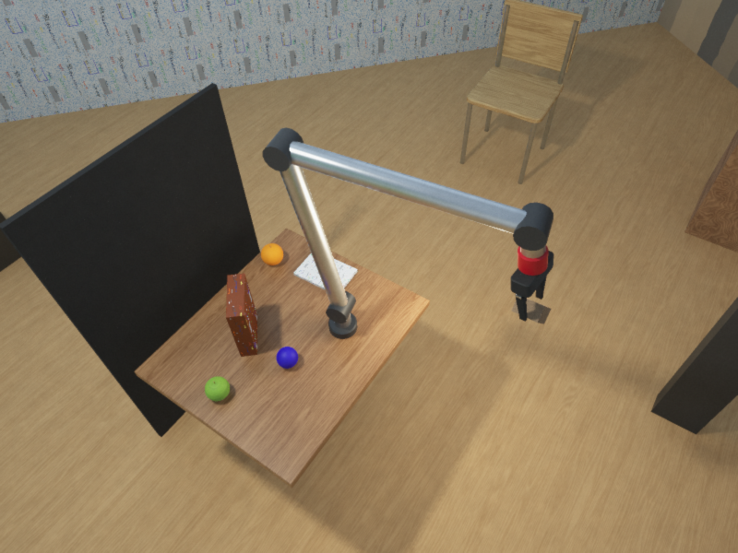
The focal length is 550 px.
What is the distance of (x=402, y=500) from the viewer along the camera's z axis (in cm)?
217.0

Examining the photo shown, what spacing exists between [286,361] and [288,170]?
0.619 meters

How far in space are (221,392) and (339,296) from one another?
43.9 centimetres

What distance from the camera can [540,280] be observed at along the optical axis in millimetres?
1261

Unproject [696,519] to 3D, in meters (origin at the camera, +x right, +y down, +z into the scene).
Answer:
(1.241, 0.922, 2.104)

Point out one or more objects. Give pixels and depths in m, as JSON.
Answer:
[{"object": "ball", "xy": [287, 357], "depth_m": 1.661}, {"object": "box", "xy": [534, 311], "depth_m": 1.344}]

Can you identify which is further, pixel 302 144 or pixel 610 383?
pixel 610 383

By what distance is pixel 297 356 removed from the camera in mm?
1688

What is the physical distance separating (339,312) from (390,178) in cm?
57.1

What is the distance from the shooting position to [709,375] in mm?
2052

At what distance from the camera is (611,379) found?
8.154ft

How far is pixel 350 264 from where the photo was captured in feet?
6.465

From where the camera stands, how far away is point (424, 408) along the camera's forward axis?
2.414 m

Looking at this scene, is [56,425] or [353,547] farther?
[56,425]

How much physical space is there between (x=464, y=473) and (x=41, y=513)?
1.669 meters

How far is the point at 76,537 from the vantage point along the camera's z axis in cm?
210.9

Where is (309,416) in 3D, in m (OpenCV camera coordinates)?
(-0.172, 0.405, 1.607)

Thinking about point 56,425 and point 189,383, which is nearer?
point 189,383
